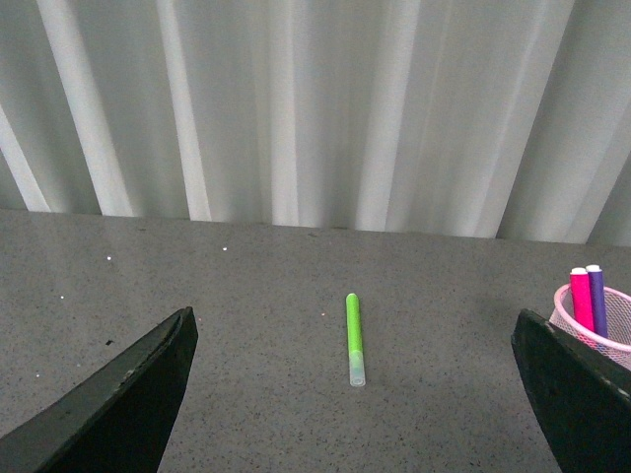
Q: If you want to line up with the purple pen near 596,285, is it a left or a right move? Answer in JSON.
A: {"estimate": "right"}
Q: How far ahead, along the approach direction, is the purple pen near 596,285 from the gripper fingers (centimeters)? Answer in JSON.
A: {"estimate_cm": 23.6}
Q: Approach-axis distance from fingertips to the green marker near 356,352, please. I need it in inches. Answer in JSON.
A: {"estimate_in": 9.3}
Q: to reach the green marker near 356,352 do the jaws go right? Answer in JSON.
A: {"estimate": true}
